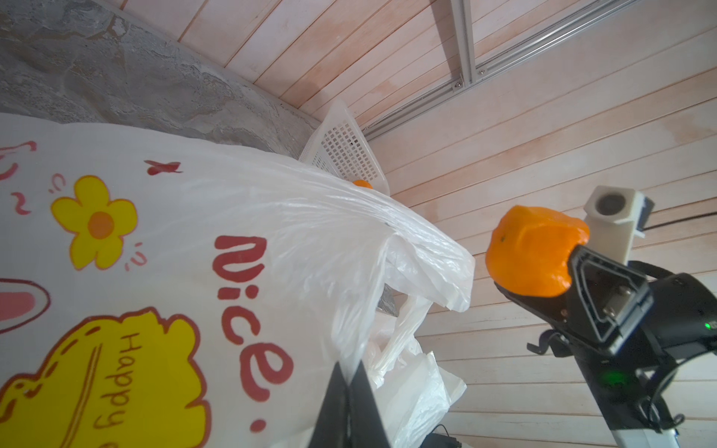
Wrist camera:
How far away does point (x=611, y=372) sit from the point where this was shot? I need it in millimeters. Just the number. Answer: 201
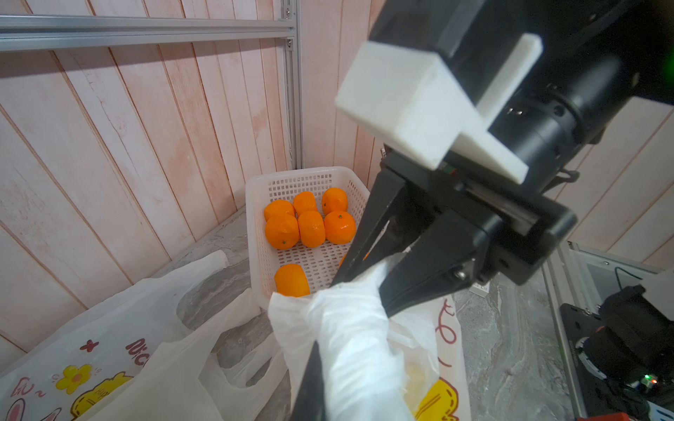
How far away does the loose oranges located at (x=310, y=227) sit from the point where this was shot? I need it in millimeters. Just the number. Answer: 490
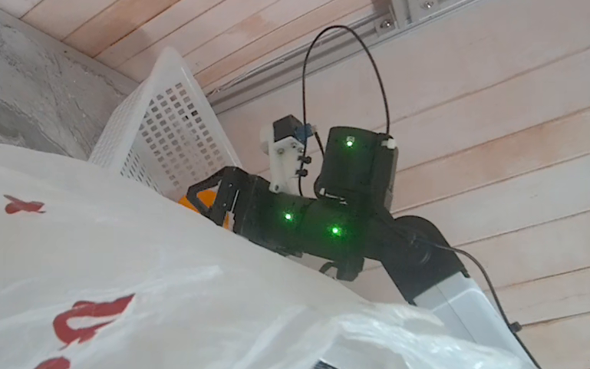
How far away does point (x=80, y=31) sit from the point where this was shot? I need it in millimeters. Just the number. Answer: 599
